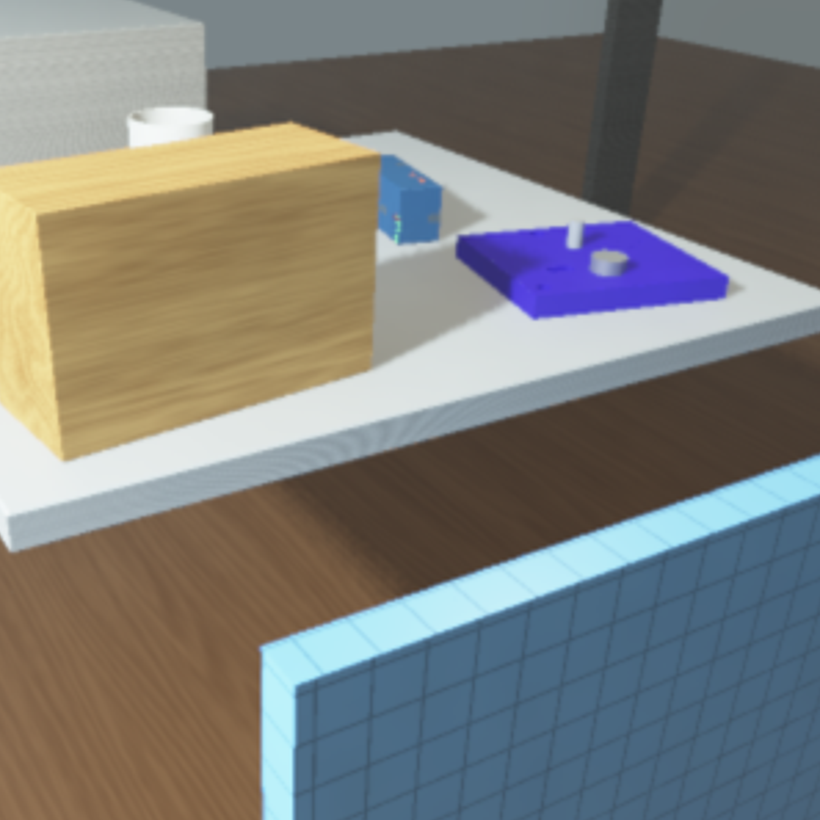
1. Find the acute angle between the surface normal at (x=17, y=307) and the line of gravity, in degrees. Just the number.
90
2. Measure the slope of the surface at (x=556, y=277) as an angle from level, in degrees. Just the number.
0
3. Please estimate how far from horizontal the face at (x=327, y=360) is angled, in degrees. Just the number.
90
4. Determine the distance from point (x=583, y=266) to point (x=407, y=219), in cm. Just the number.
19.5
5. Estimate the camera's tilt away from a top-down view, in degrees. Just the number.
64
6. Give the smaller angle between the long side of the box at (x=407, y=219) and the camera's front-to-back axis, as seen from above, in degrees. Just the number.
24
